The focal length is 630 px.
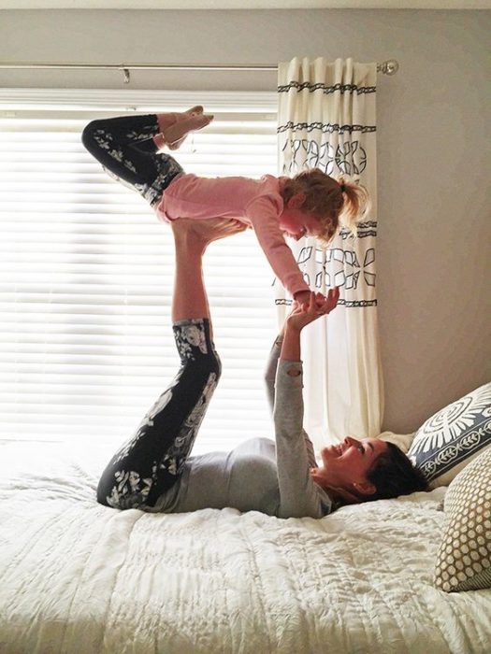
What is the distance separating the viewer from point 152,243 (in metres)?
2.82

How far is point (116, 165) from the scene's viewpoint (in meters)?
1.95

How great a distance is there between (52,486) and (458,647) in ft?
3.99

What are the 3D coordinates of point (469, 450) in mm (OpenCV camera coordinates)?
(660, 366, 1868)

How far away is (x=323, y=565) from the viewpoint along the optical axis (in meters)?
1.31

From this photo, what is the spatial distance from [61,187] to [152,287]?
614 millimetres

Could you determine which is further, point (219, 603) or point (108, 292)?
point (108, 292)

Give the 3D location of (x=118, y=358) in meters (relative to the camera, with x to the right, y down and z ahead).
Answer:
(-0.57, 0.14, 2.82)

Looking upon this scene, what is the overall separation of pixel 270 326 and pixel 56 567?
168 cm

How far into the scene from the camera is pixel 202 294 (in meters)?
1.96

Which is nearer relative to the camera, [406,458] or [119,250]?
[406,458]

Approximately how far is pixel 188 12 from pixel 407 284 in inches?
58.8

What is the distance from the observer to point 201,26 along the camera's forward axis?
271 centimetres

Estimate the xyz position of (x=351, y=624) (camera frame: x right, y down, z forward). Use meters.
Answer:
(0.19, 0.54, 1.14)

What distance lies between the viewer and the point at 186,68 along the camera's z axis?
8.58ft

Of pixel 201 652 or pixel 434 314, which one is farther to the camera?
pixel 434 314

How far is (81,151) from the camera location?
2.86 metres

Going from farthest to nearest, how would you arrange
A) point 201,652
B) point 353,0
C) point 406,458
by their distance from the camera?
1. point 353,0
2. point 406,458
3. point 201,652

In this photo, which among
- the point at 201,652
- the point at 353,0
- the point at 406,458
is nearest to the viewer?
the point at 201,652

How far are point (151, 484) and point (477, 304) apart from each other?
167cm

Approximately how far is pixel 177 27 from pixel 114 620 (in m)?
2.40

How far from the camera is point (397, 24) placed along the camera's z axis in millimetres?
2697

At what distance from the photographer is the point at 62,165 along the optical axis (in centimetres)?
286
